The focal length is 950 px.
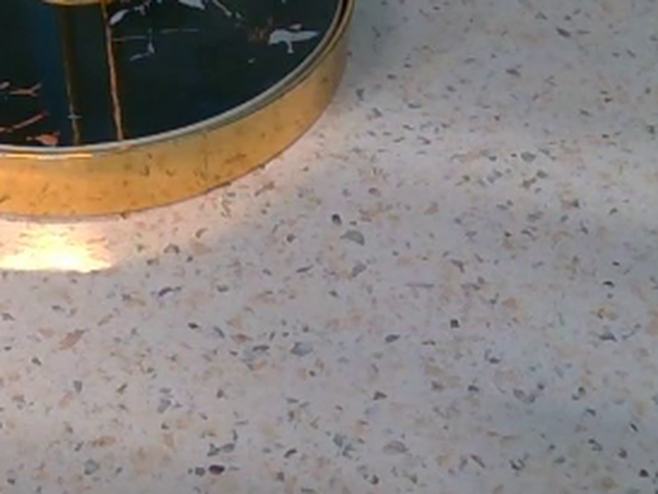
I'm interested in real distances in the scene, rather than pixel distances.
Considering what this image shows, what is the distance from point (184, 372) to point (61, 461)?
3.2cm

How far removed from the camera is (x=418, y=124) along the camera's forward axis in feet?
0.845

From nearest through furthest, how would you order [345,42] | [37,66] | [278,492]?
[278,492] → [37,66] → [345,42]

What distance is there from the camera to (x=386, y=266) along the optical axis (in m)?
0.223

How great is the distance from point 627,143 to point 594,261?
1.80 inches

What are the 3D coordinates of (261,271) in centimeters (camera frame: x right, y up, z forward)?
(-1.6, -0.6, 21.8)

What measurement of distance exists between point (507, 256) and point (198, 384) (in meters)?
0.080

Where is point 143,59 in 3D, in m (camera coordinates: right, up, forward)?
(-0.047, 0.047, 0.234)

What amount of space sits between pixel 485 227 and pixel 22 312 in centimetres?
11.1

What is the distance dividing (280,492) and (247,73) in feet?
0.341

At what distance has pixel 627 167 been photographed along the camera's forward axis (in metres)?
0.252

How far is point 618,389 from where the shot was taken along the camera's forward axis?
206mm

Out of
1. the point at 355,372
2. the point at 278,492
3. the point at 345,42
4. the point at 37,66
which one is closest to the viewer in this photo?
the point at 278,492

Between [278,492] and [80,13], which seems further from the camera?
[80,13]

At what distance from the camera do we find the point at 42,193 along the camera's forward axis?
21.6 centimetres

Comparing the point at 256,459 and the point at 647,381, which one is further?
the point at 647,381

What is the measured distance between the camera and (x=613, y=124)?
264 millimetres

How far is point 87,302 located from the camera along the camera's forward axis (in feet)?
0.681

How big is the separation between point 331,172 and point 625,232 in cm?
7.2

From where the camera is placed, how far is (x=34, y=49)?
23.3 cm

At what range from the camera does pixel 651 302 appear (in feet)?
0.732

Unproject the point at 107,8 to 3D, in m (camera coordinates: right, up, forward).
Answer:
(-0.059, 0.064, 0.246)
